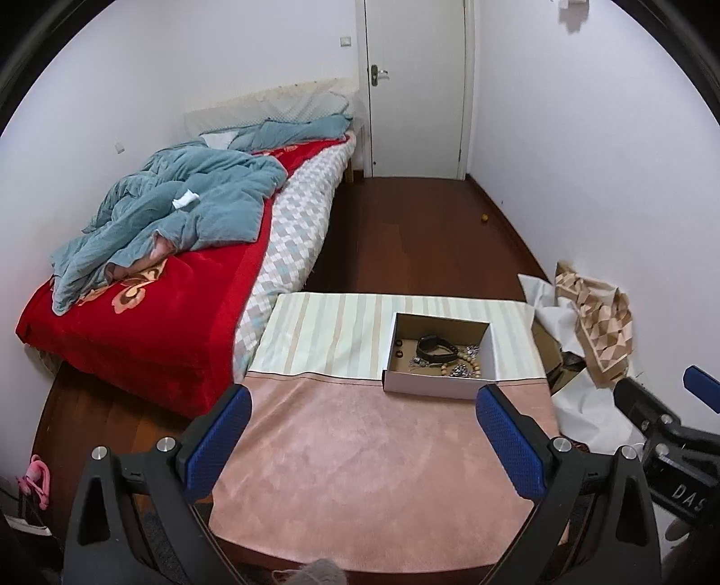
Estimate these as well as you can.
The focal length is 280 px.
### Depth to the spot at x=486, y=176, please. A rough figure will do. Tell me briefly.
In camera coordinates, the spot at x=486, y=176 has a depth of 1.84 m.

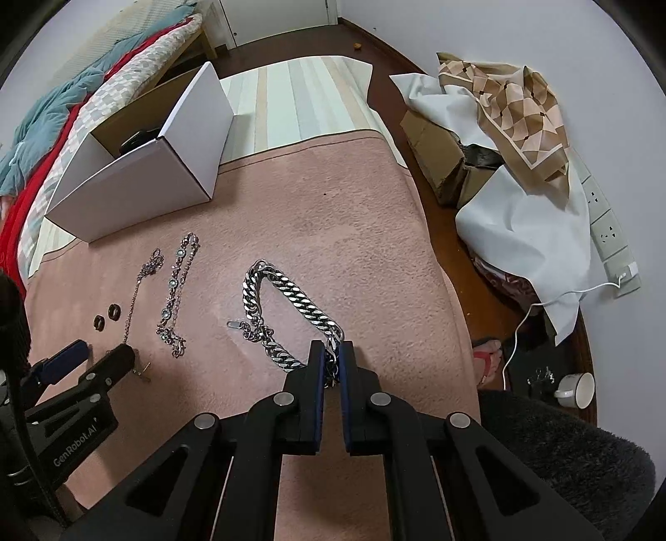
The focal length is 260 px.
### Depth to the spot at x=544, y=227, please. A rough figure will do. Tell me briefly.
In camera coordinates, the spot at x=544, y=227 has a depth of 0.41 m.

